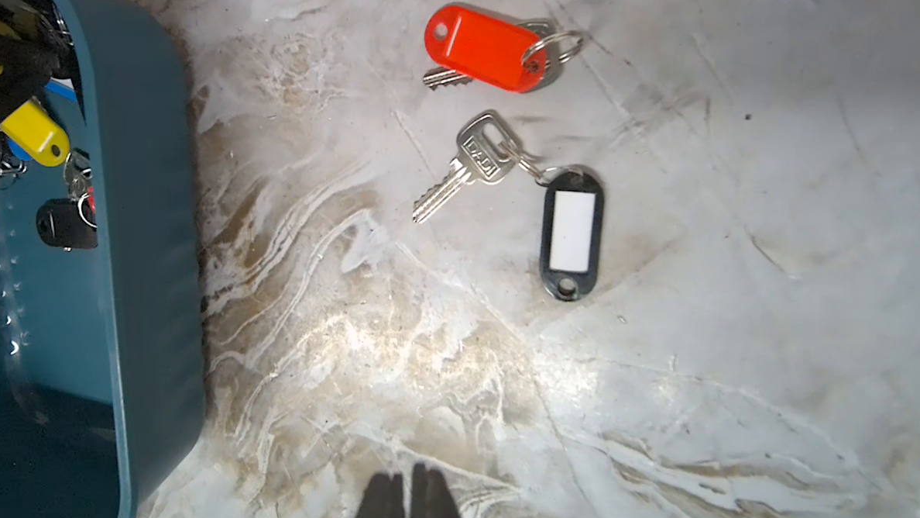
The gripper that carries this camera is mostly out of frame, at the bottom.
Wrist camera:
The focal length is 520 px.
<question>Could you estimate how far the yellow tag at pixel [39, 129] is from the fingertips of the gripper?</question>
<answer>approx 26.9 centimetres</answer>
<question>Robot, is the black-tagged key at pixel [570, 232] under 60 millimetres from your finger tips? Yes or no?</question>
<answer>No</answer>
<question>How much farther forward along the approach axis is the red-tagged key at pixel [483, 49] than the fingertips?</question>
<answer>14.1 centimetres.</answer>
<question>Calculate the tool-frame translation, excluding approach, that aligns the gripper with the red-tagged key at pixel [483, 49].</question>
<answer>You'd move 2.7 centimetres to the right and 4.7 centimetres up.</answer>
